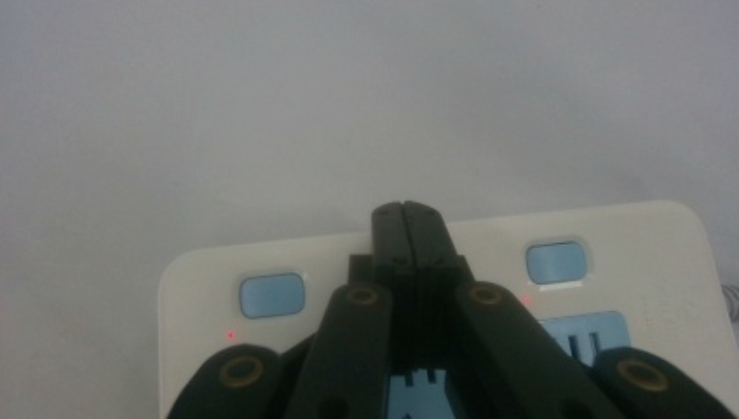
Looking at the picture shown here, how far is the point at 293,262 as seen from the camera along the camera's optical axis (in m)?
0.109

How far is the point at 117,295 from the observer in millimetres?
133

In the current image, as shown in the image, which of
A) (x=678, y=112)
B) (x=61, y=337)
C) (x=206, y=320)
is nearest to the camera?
(x=206, y=320)

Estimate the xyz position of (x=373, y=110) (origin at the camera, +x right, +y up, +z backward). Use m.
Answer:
(0.002, 0.039, -0.150)

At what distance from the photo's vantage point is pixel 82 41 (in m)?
0.149

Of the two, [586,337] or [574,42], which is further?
[574,42]

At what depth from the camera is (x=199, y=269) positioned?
10.8cm

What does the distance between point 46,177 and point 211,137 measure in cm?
6.1

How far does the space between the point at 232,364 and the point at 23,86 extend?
0.158 m

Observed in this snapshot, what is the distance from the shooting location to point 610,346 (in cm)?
10.8

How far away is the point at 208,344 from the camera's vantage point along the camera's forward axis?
104 mm

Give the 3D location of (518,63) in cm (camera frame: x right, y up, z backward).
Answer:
(6.2, 6.0, -15.7)

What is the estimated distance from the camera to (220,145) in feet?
0.473

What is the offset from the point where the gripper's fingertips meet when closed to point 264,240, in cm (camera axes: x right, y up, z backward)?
(-4.7, -0.5, -2.7)

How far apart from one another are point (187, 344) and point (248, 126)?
8.1cm

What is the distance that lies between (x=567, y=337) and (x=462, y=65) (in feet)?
0.355

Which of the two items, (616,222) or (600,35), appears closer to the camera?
(616,222)

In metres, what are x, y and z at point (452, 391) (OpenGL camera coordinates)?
(0.017, -0.037, -0.076)

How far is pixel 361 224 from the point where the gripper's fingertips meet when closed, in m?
0.032

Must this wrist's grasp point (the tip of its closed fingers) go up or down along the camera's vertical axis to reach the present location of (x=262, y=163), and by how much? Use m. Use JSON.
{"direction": "up", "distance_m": 0.024}

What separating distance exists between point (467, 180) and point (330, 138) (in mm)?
56

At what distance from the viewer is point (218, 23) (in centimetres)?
15.3

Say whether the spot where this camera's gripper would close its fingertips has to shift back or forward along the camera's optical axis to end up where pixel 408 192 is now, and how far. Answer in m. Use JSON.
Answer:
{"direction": "forward", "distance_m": 0.033}

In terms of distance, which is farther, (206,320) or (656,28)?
(656,28)

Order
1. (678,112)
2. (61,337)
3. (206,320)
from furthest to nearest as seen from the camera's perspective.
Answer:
(678,112) > (61,337) > (206,320)

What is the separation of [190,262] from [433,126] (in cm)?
9.9

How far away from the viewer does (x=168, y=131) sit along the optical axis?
0.473 ft
